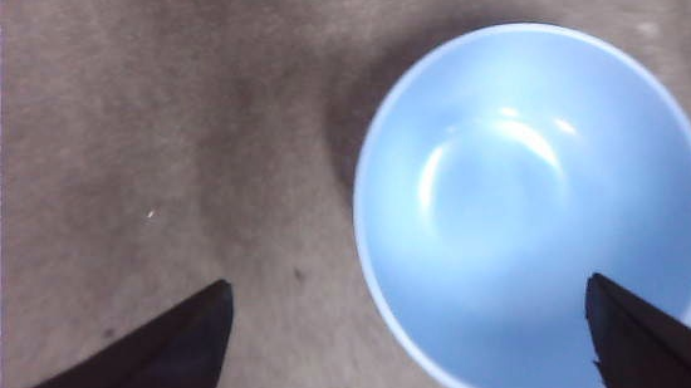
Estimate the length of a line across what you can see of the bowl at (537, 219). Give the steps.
True size ≈ 14.0 cm
Edge pixels: (396, 339), (669, 93)
Size in the image = √((669 − 396)² + (339 − 93)²) = 367 px
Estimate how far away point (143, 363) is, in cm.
8.8
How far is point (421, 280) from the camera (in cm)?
22.8
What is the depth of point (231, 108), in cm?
24.3
